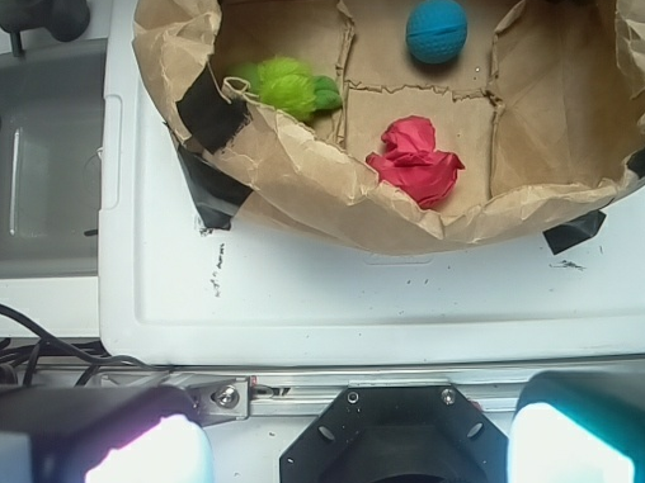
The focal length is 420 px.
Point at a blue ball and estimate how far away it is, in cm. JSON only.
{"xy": [437, 31], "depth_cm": 26.2}
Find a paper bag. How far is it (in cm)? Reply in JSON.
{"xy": [340, 213], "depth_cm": 17.5}
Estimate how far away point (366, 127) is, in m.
0.288
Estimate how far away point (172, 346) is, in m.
0.285
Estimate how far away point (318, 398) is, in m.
0.284
